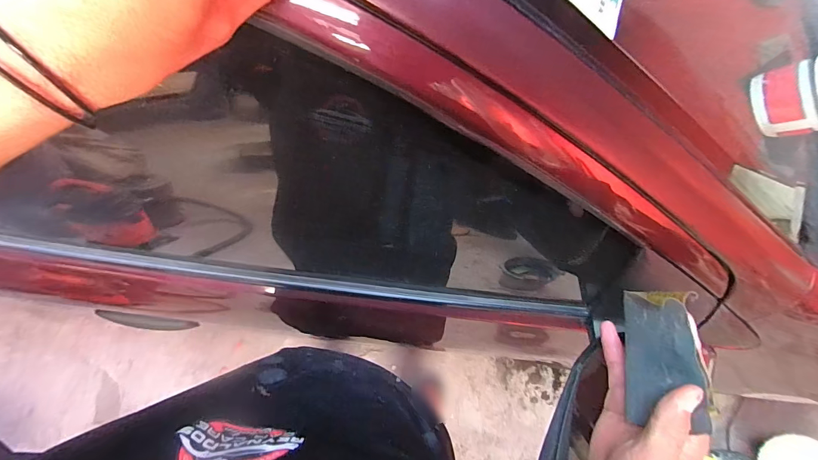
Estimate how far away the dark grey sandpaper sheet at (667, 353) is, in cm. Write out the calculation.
Endpoints: (642, 292), (644, 426)
Real span ≈ 10.9 cm
Span in pixels = √((644 - 642)² + (426 - 292)²) = 134 px
Focal length ≈ 370 px
Distance = focal length · real span / span in pixels = 370 · 10.9 / 134 = 30.1 cm
